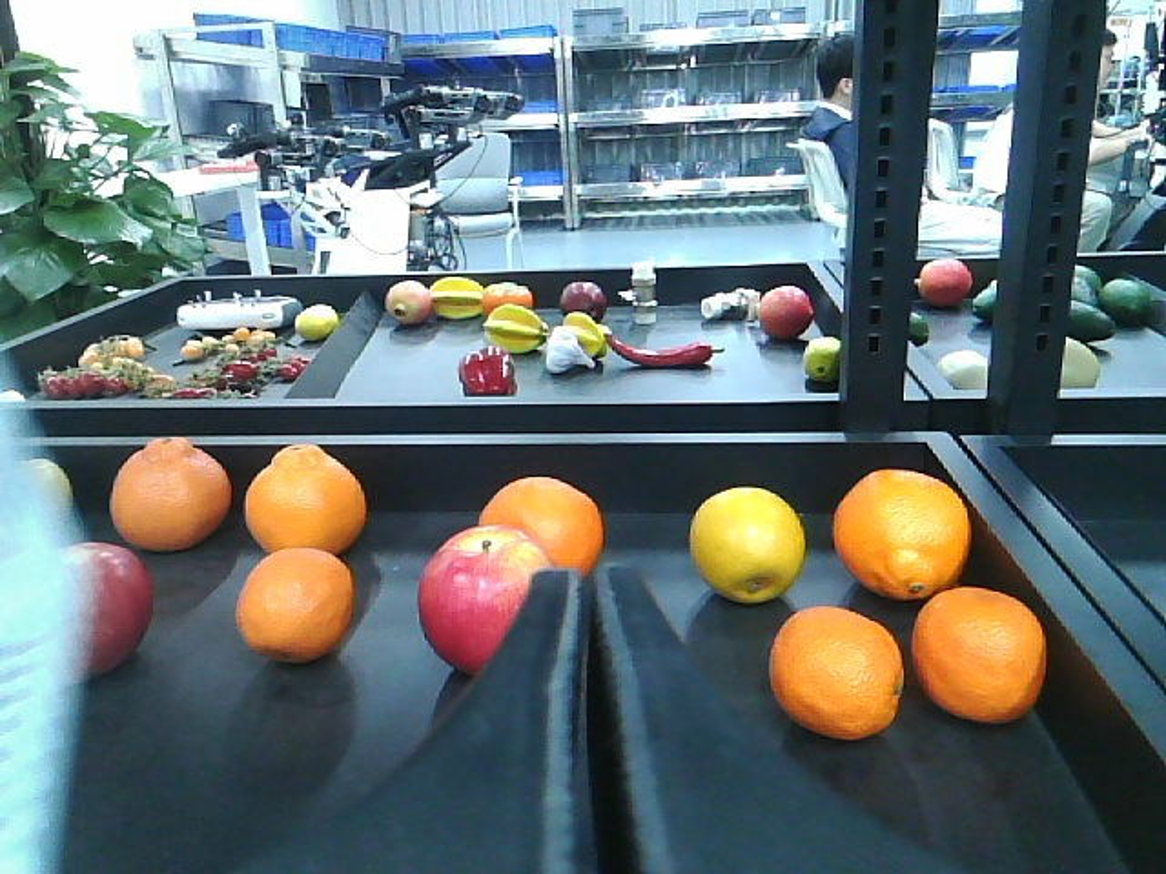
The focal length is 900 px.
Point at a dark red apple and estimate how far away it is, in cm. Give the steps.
Location: (787, 308)
Edge pixels: (760, 325), (809, 300)
Apparent size = √((809 − 760)² + (325 − 300)²) = 55 px
Actual size ≈ 7.6 cm
Depth = focal length × actual size / apparent size = 900 × 7.6 / 55 = 124.4 cm
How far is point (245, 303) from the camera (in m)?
1.504
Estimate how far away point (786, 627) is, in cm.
53.4
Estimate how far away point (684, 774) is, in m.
0.072
